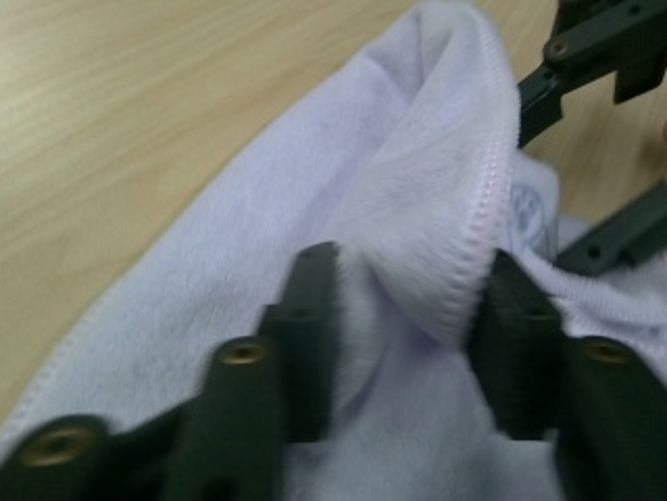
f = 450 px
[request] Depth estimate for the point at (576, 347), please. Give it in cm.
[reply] 6.6
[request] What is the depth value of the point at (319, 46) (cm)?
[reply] 21.9
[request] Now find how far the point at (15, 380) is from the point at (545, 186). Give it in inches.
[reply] 6.5
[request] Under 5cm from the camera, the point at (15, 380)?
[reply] no
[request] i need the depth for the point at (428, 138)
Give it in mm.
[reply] 122
